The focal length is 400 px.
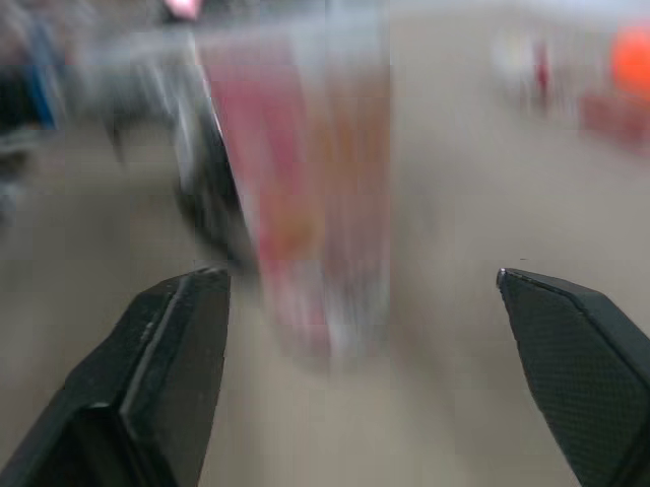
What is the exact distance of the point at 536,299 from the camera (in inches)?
3.38

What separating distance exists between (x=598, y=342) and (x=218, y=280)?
0.074m

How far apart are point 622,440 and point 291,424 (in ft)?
0.460

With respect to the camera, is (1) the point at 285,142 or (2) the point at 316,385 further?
(2) the point at 316,385

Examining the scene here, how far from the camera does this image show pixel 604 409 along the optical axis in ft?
0.212

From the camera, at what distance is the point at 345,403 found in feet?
0.600

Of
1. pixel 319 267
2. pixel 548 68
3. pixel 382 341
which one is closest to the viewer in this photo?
pixel 319 267

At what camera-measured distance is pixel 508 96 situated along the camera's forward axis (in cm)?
40.3

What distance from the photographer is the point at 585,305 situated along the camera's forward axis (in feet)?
0.236

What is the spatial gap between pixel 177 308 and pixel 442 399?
0.471ft

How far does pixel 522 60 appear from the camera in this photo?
405 millimetres

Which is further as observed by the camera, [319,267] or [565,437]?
[319,267]

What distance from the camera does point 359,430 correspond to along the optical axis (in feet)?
0.568

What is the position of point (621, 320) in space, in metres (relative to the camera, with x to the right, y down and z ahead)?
(0.051, 0.013, 0.068)

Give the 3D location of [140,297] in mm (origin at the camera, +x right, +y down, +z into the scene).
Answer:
(-34, 10, 73)

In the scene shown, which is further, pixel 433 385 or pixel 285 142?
pixel 433 385

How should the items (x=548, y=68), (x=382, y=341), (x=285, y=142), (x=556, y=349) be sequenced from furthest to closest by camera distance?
(x=548, y=68) → (x=382, y=341) → (x=285, y=142) → (x=556, y=349)

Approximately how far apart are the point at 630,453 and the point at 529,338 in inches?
1.17

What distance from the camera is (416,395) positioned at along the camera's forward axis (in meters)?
0.181

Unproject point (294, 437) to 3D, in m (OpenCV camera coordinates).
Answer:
(-0.014, 0.083, 0.172)

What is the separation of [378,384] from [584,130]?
12.04 inches

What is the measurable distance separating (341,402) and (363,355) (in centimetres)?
2.6

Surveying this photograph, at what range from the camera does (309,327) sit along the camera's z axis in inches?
7.60
